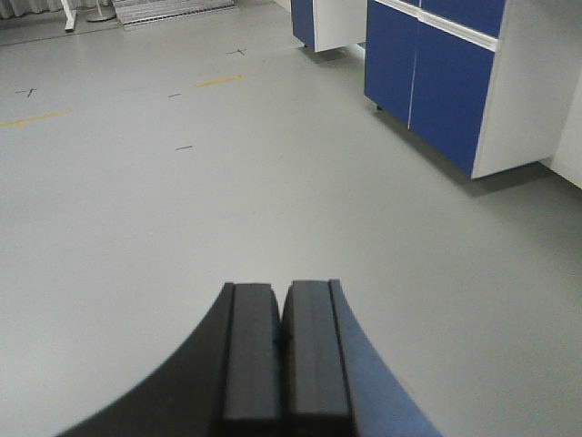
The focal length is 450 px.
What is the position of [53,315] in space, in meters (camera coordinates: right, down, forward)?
(-0.648, 0.336, 1.295)

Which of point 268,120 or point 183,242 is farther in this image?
point 268,120

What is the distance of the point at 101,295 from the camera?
1.341 meters

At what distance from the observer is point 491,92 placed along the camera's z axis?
52.57 inches

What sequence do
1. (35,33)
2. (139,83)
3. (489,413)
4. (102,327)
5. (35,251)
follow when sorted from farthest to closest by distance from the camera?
(35,33) → (139,83) → (35,251) → (102,327) → (489,413)

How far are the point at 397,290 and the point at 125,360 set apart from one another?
743 mm

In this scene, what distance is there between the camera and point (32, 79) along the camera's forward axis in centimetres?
291.5

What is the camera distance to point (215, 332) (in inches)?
3.89

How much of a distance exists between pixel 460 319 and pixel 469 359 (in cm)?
11.8

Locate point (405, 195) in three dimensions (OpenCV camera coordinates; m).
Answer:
(0.448, -0.010, 1.604)

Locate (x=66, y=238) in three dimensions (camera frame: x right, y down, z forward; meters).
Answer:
(-0.742, 0.139, 1.574)

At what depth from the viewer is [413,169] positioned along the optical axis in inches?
68.26

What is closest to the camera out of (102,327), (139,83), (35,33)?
(102,327)

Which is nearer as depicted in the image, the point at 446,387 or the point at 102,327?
the point at 446,387

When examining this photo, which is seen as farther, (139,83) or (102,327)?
(139,83)

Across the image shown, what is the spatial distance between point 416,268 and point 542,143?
647 millimetres

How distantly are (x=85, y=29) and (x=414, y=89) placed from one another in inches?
123.80

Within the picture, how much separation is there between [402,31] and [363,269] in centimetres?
93.6

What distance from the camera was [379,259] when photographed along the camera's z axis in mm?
1354

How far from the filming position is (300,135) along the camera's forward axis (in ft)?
6.677

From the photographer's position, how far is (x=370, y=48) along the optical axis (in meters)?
1.976

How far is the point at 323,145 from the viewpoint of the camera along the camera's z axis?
6.370 feet

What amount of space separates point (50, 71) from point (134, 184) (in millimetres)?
1705
